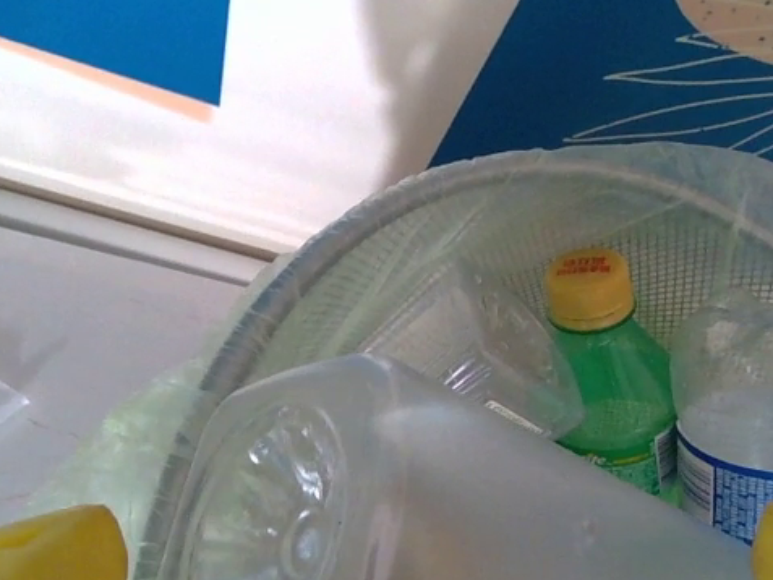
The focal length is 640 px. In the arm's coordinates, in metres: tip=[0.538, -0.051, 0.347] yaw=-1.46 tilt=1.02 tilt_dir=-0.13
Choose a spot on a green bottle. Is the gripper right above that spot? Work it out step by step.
Green bottle: at (626, 431)
Where the gripper would land: (364, 572)
Error right in the picture ≈ 0.115 m
Error up in the picture ≈ 0.061 m
Picture right, in the arm's axes = (cos(yaw), sin(yaw)) = (cos(-1.46), sin(-1.46)) = (0.111, -0.994)
Picture up, in the arm's axes = (-sin(yaw), cos(yaw)) = (0.994, 0.111)
Move = error right × picture right + error up × picture up = 0.115 × (0.111, -0.994) + 0.061 × (0.994, 0.111) = (0.073, -0.108) m
New position = tip + move = (0.538, -0.051) + (0.073, -0.108) = (0.611, -0.159) m
Distance to move = √(0.073² + (-0.108)²) = 0.130 m
Lined up (within 0.02 m)? 0.130 ≥ 0.02, so no
